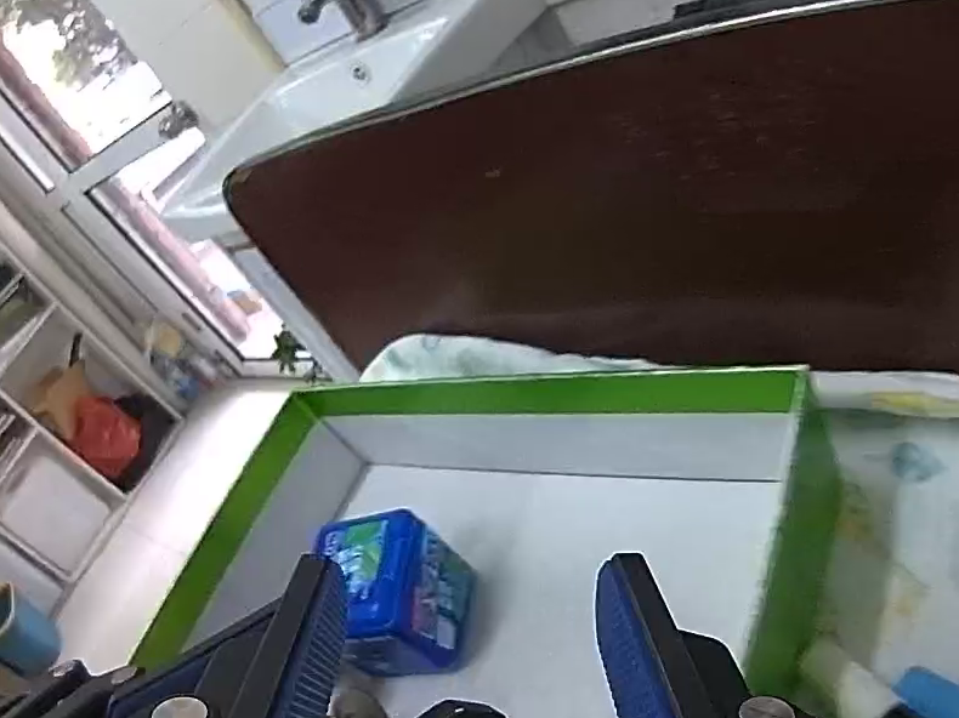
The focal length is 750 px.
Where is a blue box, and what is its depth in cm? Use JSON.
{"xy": [403, 577], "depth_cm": 28.3}
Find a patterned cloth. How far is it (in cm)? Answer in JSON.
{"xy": [938, 508], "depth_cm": 22.5}
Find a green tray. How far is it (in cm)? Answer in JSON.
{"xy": [548, 389], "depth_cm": 29.3}
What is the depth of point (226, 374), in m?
2.295
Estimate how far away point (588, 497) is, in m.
0.322
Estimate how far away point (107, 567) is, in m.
1.964
